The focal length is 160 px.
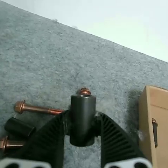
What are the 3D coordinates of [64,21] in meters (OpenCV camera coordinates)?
(-0.056, -0.179, 0.457)

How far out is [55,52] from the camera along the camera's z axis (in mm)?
348

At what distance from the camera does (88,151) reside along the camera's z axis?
0.202 meters

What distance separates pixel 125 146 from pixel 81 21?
0.411 metres

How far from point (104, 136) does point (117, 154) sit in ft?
0.061

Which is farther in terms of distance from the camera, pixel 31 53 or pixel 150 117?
pixel 31 53

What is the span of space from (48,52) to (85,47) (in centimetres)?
9.8

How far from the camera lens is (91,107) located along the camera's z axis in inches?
4.67

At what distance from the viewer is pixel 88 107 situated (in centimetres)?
11.7

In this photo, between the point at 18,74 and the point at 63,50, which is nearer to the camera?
the point at 18,74

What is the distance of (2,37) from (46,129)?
0.321 meters

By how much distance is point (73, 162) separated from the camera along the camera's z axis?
189 millimetres

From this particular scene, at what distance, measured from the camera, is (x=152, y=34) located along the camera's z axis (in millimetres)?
395

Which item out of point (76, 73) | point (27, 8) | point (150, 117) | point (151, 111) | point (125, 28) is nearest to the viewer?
point (150, 117)

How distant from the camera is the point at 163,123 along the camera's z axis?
25.8 cm

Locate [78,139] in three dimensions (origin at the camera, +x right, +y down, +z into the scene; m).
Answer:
(-0.004, 0.040, 0.116)

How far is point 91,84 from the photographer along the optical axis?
0.976ft
